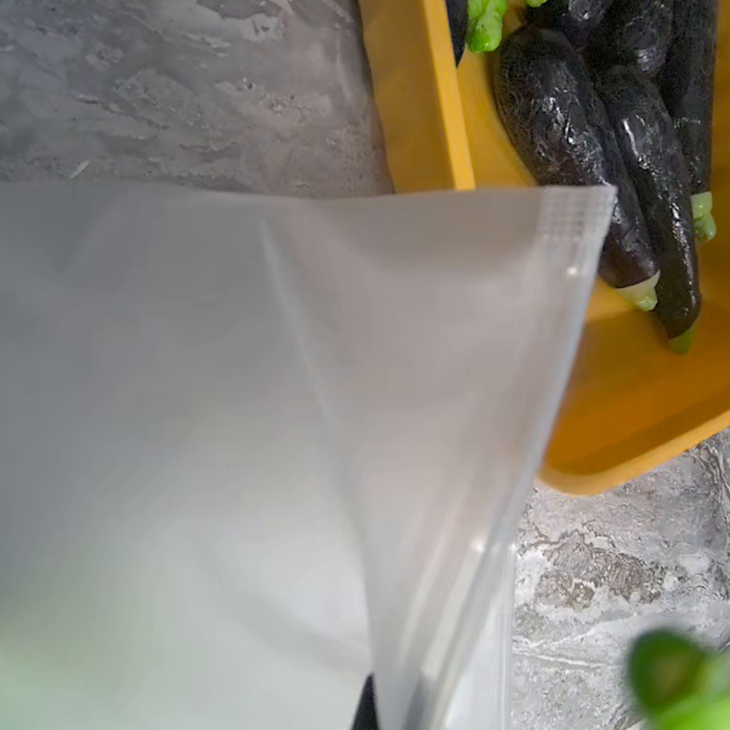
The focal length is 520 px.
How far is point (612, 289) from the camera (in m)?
0.306
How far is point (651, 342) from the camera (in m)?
0.327
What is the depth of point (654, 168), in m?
0.271
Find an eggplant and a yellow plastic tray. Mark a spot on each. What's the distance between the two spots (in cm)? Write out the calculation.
Eggplant: at (552, 113), depth ~ 23.8 cm
Yellow plastic tray: at (438, 122), depth ~ 17.1 cm
Offset across the image ~ 6.8 cm
Depth offset = 23.8 - 17.1 = 6.7 cm
Total distance = sqrt(offset across the image**2 + depth offset**2) = sqrt(6.8**2 + 6.7**2) = 9.5 cm
